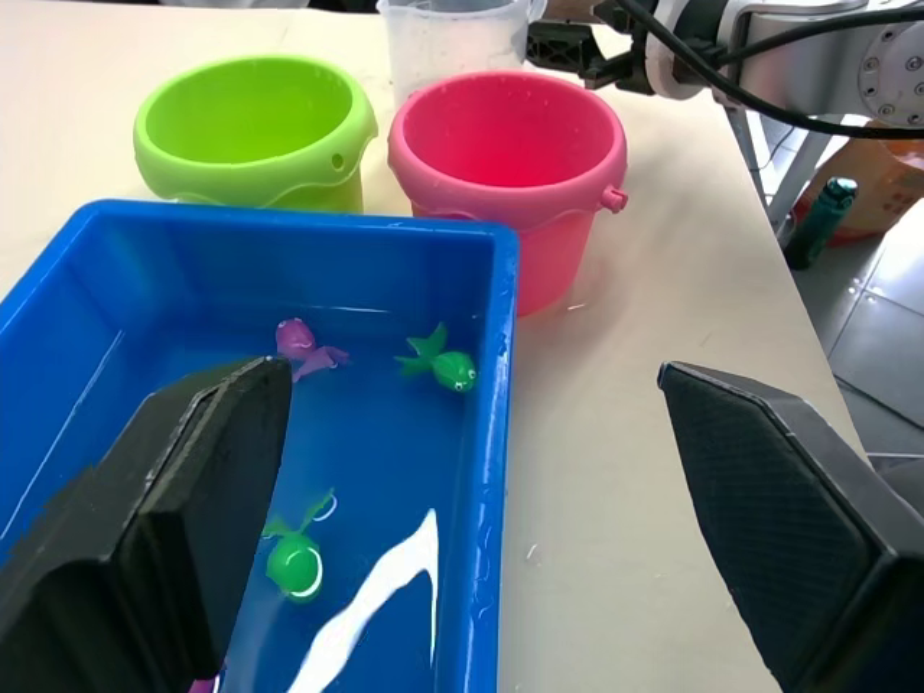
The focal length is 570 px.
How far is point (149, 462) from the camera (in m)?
0.062
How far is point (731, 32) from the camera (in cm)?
29.1
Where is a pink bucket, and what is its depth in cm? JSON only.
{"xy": [521, 150], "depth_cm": 31.3}
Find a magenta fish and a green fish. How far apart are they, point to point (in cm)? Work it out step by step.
Magenta fish: pixel (296, 345), depth ≈ 26.7 cm
Green fish: pixel (454, 368), depth ≈ 24.6 cm
Gap across the image ≈ 7.5 cm
Depth gap = 26.7 − 24.6 = 2.1 cm
Straight-line distance = √(gap across the image² + depth gap²) = √(7.5² + 2.1²) = 7.8 cm
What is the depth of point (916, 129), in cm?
27.9
